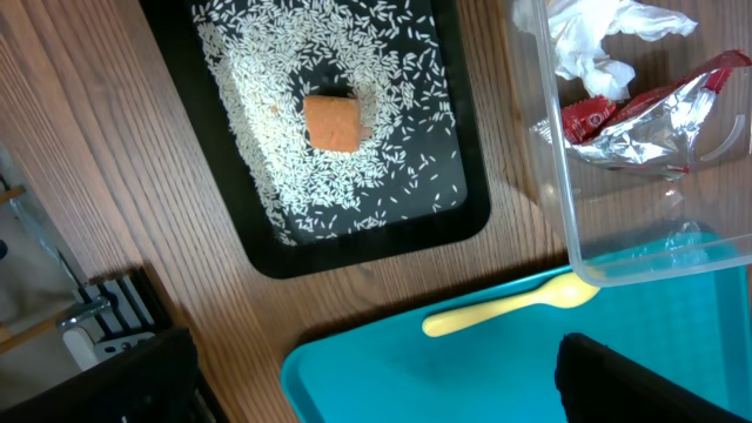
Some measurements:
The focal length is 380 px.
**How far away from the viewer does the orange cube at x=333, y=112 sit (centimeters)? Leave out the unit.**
26.4

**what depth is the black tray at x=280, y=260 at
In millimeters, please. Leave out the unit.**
316

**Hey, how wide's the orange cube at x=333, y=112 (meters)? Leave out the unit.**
0.038

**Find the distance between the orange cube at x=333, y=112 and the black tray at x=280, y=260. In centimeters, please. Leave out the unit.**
13.0

